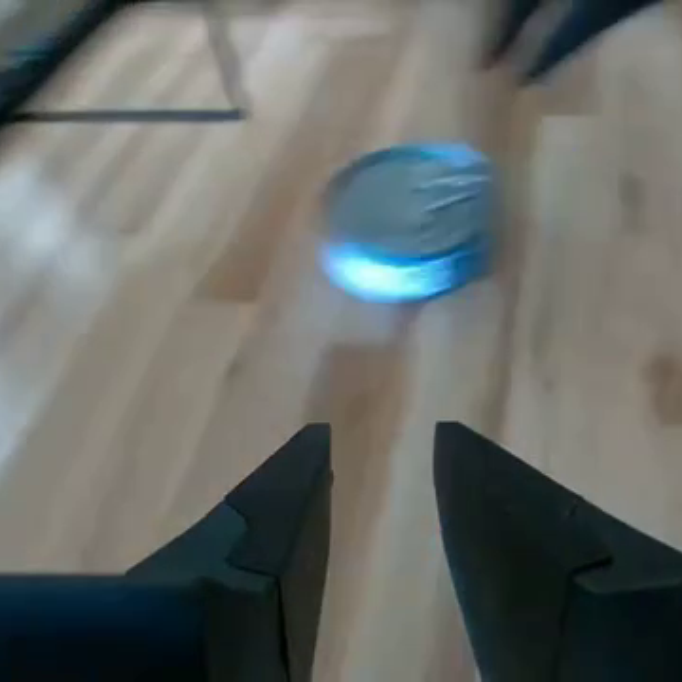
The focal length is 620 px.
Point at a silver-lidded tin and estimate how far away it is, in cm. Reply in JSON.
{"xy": [412, 199], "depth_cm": 31.2}
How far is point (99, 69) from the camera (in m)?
0.522
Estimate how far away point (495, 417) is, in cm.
25.6
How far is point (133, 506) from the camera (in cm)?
25.8
